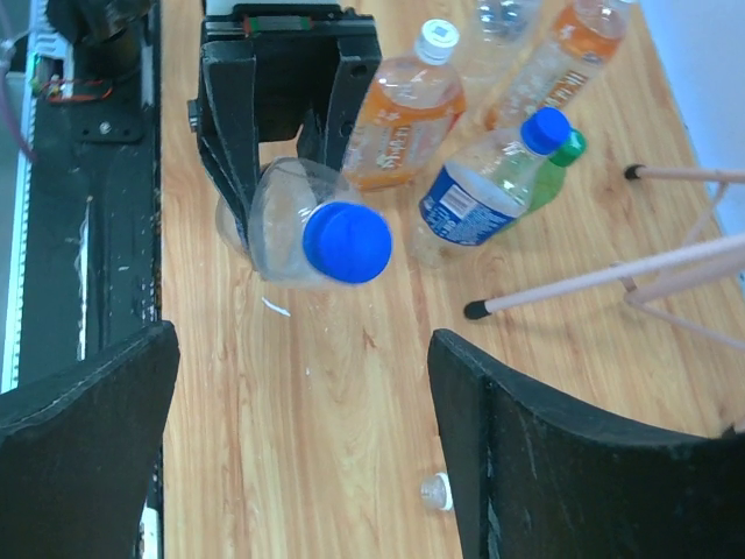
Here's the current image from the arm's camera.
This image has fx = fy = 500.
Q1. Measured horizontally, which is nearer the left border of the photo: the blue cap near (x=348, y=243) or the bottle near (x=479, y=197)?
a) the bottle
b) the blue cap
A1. b)

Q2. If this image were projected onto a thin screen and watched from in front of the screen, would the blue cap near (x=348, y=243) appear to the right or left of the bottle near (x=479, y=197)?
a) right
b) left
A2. b)

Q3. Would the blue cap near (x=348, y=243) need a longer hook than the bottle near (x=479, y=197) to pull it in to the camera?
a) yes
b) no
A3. b)

